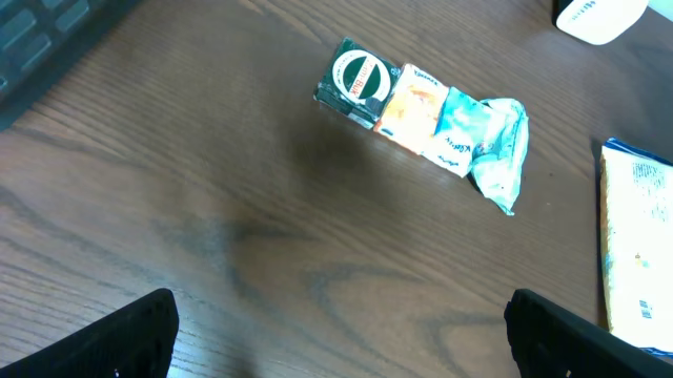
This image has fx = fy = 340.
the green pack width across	6.0 centimetres
